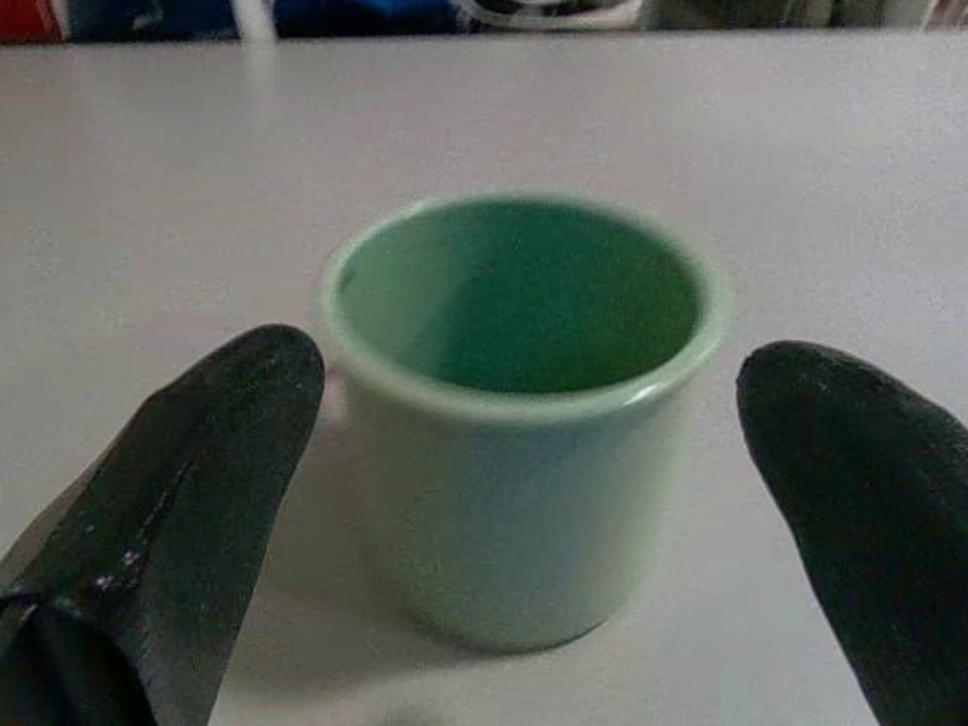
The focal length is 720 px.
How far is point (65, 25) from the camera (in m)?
0.673
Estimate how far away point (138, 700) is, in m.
0.061
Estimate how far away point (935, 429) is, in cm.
7.3
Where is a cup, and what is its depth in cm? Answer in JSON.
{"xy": [511, 415], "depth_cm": 12.0}
